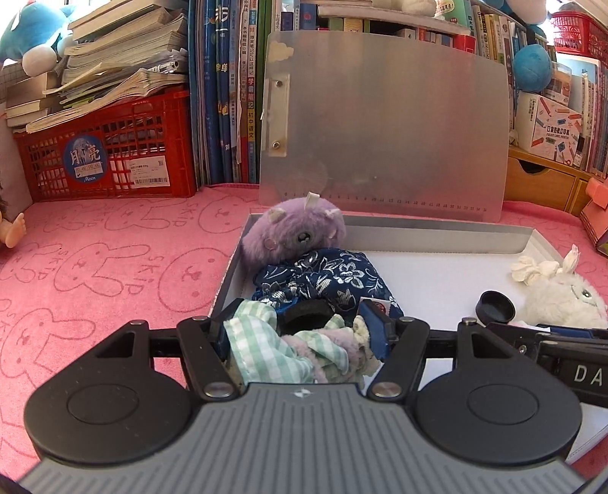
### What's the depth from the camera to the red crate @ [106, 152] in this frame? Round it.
Approx. 0.31 m

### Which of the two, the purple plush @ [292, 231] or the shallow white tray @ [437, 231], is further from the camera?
The shallow white tray

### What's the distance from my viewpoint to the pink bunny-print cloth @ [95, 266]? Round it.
Approx. 0.22 m

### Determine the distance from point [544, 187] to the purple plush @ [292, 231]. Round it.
Approx. 0.42 m

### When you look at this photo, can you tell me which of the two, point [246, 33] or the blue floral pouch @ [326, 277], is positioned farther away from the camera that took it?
Point [246, 33]

